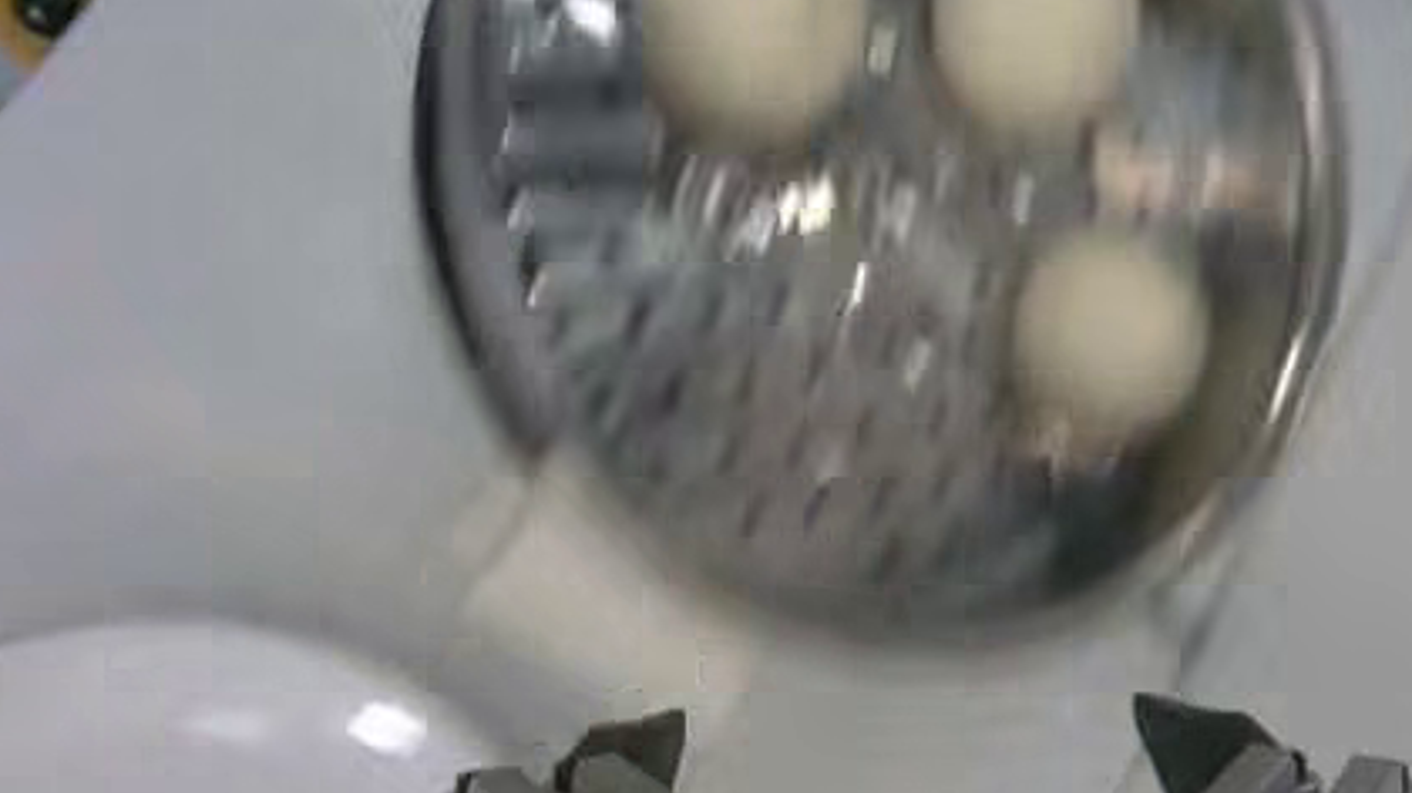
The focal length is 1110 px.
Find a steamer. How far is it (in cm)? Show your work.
Pixel: (590, 304)
Opposite edges: (432, 236), (1343, 236)
Size in pixels = 1343 − 432 = 911 px
Actual size ≈ 30.2 cm
Distance = focal length × actual size / size in pixels = 1110 × 30.2 / 911 = 36.8 cm
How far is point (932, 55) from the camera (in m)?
0.385
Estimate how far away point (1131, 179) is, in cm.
42.1
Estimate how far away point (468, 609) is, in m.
0.292
